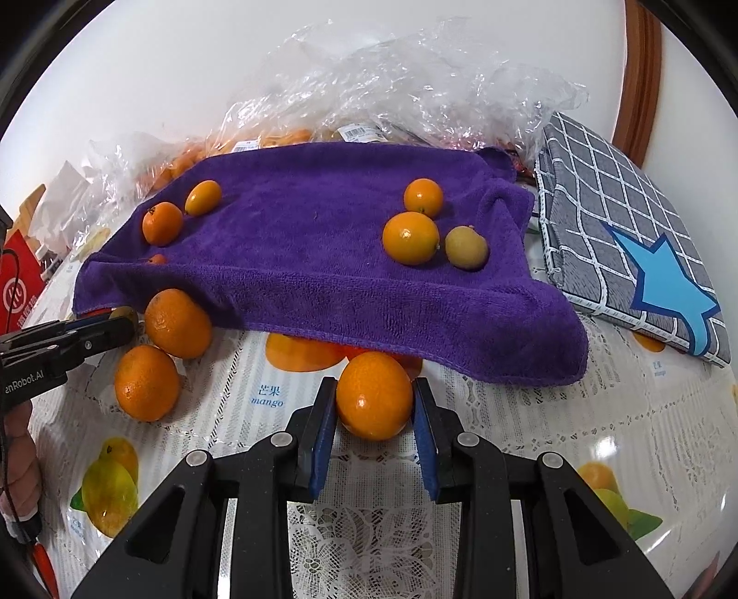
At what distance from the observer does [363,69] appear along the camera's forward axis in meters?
0.28

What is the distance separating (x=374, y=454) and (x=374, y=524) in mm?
31

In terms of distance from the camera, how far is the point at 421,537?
85 millimetres

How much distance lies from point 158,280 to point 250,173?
0.645ft

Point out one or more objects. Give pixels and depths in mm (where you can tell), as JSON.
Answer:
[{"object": "blue star", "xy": [669, 283]}, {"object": "glossy orange fruit", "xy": [373, 394], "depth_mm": 100}]

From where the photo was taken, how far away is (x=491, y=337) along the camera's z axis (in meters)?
0.12

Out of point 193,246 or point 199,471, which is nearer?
point 199,471

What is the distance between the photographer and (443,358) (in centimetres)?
13.2

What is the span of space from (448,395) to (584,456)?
80mm

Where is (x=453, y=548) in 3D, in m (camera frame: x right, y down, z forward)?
(0.031, 0.093, 0.080)

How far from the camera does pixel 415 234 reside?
16.0 centimetres

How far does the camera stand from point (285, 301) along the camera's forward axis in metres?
0.13

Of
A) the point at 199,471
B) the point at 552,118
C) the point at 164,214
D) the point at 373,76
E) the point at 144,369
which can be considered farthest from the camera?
the point at 373,76

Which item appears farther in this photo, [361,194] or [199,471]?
[361,194]

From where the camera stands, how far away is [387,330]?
132mm

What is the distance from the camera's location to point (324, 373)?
0.14 metres

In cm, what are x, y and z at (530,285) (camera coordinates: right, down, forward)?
(7.0, -1.2, 11.4)

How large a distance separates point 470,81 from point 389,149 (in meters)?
0.13
